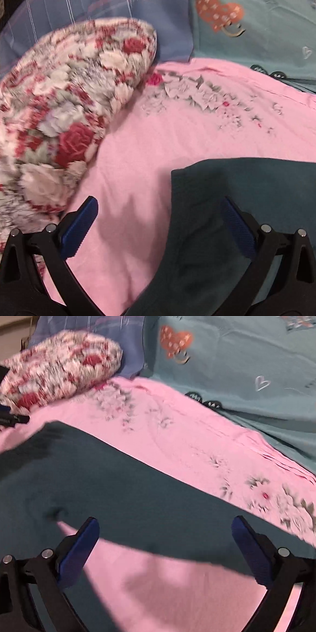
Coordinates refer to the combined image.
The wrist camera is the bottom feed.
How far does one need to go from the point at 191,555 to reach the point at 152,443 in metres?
0.255

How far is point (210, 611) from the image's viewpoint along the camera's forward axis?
0.531 feet

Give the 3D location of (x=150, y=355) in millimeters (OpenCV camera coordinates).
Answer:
(-37, -485, 561)

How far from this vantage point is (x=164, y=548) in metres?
0.223

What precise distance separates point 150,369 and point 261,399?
1.522 feet

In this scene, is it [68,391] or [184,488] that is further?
[68,391]

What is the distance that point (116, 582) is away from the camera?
0.181 metres

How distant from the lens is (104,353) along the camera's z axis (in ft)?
1.645

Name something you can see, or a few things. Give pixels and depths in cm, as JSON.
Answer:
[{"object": "teal heart-print cloth", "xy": [277, 361], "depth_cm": 30.8}, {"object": "pink bed sheet", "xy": [196, 446], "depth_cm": 39.3}]

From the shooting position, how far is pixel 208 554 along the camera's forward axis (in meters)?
0.221

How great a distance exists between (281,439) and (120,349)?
68.9cm

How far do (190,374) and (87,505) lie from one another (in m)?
0.541

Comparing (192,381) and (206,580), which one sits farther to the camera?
(192,381)

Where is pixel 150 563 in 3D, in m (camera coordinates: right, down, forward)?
(-0.012, 0.123, 0.207)

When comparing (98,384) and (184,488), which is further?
(98,384)

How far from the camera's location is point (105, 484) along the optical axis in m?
0.284

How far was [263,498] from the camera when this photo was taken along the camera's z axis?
310 mm

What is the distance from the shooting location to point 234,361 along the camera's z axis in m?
0.391
